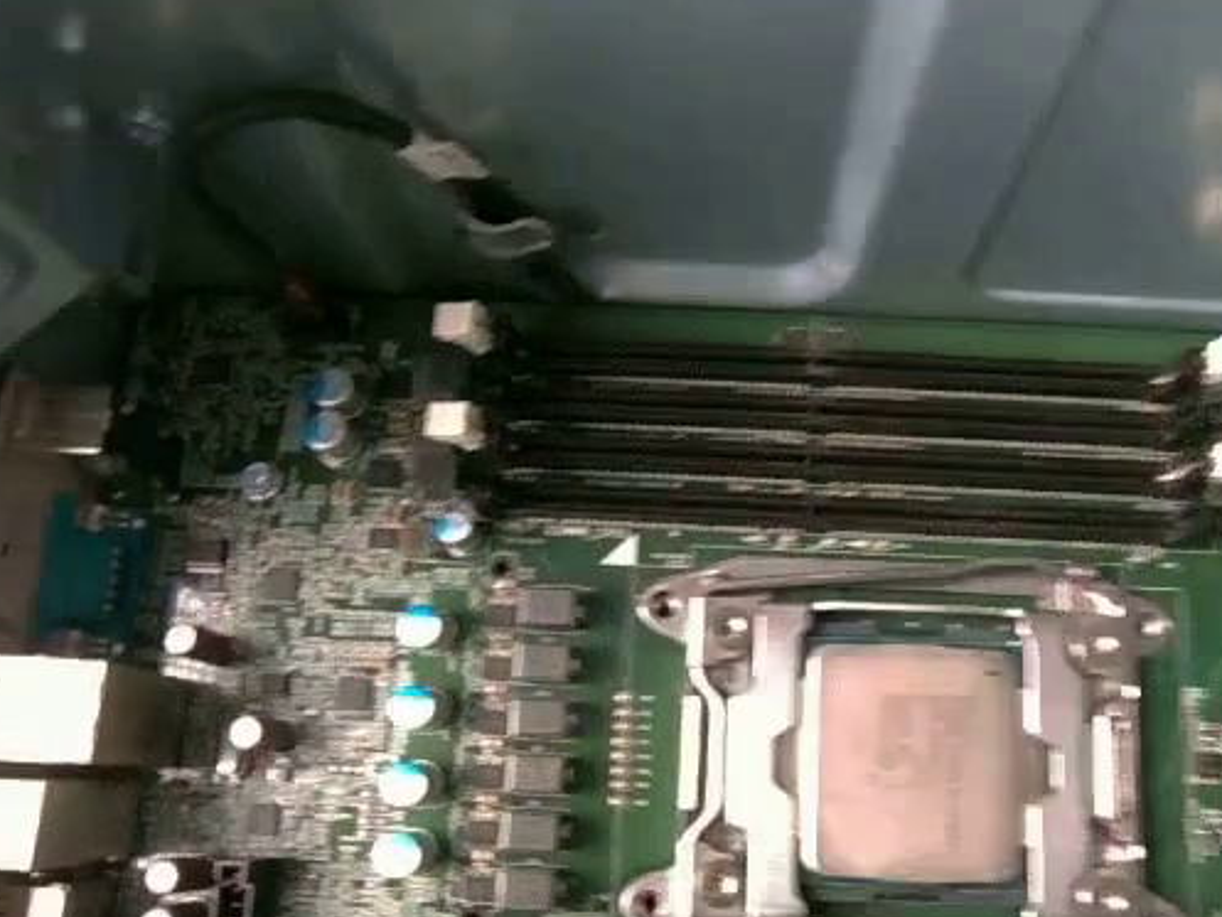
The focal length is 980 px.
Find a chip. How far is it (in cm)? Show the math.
Position in the image: (913, 755)
Opposite edges: (910, 645), (910, 881)
Size in pixels = 881 - 645 = 236 px
Actual size ≈ 4.2 cm
Distance = focal length × actual size / size in pixels = 980 × 4.2 / 236 = 17.4 cm
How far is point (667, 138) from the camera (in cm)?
15.9
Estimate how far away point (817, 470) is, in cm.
19.2
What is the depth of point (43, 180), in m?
0.14
